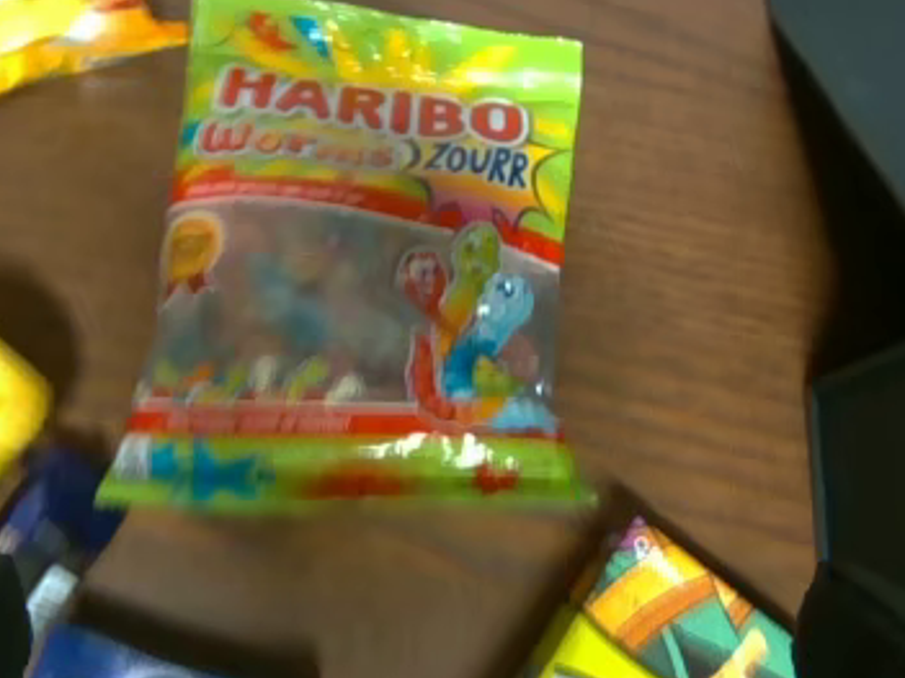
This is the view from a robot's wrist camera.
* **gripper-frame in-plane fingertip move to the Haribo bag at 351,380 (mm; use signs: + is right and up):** -16, -59
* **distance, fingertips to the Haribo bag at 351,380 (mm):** 159
